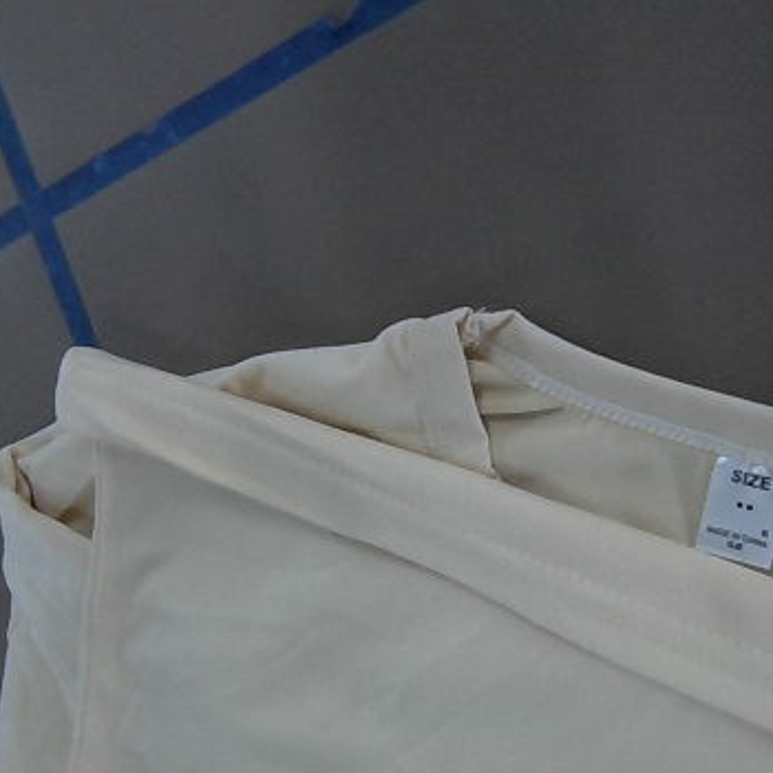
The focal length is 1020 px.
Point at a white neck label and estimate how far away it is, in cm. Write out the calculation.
Position in the image: (745, 511)
Edges: (732, 559), (755, 464)
Size in the image = sqrt((755 - 732)**2 + (559 - 464)**2) = 98 px
True size ~ 2.6 cm
Depth = focal length * true size / size in the image = 1020 * 2.6 / 98 = 27.1 cm
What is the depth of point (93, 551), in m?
0.336
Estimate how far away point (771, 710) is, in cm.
26.3
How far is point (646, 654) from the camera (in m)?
0.275
